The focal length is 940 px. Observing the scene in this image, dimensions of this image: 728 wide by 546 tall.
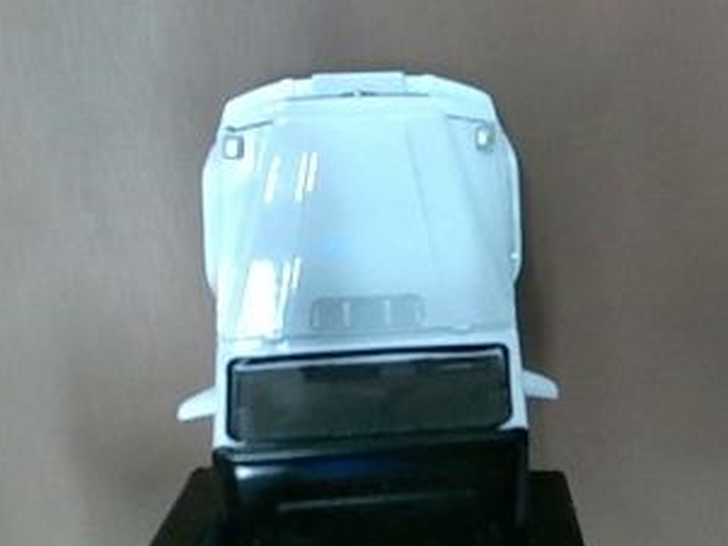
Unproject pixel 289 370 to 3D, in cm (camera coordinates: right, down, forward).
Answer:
(-1.1, 1.4, 14.1)

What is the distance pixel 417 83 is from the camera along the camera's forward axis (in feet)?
0.496

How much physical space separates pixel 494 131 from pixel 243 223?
4.3 cm

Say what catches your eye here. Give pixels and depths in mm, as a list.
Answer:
- white jeep toy [361,250]: 145 mm

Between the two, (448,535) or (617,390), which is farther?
(617,390)

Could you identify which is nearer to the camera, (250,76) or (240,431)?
(240,431)

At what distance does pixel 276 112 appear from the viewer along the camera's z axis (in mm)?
146

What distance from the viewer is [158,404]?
17.9cm

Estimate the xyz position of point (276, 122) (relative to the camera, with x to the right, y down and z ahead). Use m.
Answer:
(-0.013, -0.024, 0.146)

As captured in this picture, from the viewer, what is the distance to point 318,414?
138 mm

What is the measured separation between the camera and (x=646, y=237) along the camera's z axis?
0.175m

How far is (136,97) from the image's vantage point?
0.170 m

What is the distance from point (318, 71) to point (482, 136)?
0.118ft

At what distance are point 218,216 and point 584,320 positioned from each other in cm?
7.1

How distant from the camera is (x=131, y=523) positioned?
0.182 m

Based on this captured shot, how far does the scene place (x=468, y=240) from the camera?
14.6 centimetres

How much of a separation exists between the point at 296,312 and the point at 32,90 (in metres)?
0.068

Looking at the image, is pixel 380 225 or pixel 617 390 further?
pixel 617 390
